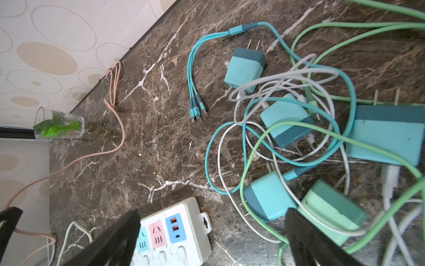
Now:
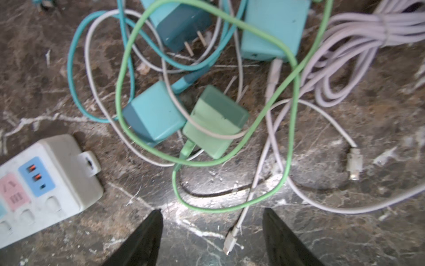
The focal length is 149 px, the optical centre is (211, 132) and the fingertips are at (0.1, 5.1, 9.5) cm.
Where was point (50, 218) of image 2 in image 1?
[177, 263]
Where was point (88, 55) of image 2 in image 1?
[220, 148]
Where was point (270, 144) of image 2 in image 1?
[396, 245]
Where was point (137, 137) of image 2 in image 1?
[253, 213]
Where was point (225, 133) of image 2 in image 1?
[342, 228]
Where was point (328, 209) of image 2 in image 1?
out of view
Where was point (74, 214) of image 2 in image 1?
[195, 265]
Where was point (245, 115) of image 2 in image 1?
[363, 213]
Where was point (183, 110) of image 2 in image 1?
[296, 198]
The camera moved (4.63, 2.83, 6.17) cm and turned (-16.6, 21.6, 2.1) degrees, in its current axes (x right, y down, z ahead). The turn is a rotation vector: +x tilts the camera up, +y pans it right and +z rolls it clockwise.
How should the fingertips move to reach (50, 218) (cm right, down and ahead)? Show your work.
In image 1: (177, 263)
Lens distortion: small
With the camera's turn undone = (177, 263) rotated by (16.6, -21.6, -2.1) degrees = (127, 215)
Disparity in x = 127 - 50 = 77 px
Pixels from centre = 127 - 211 = -84 px
Depth = (focal length × move right - pixels from centre × move ahead) / disparity = (149 × 4.63 - (-84) × 6.17) / 77 = (689.87 - (-518.28)) / 77 = 1208.15 / 77 = 15.7 cm
Right of the camera ≈ -17.1 cm
Down from the camera ≈ 8.5 cm
Offset = (right, down, depth) - fingertips = (-17.1, 8.5, 15.7) - (0.1, 5.1, 9.5) = (-17.2, 3.4, 6.2) cm
Between the fingers? no
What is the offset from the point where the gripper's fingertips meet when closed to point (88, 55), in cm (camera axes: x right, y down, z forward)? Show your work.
In image 1: (220, 148)
Lens distortion: small
With the camera's turn undone = (220, 148) rotated by (16.6, -21.6, -2.1) degrees = (161, 104)
Disparity in x = 161 - 88 = 73 px
Pixels from centre = 161 - 211 = -50 px
Depth = (focal length × move right - pixels from centre × move ahead) / disparity = (149 × 4.63 - (-50) × 6.17) / 73 = (689.87 - (-308.5)) / 73 = 998.37 / 73 = 13.7 cm
Right of the camera ≈ -11.4 cm
Down from the camera ≈ -6.6 cm
Offset = (right, down, depth) - fingertips = (-11.4, -6.6, 13.7) - (0.1, 5.1, 9.5) = (-11.5, -11.7, 4.2) cm
Between the fingers? no
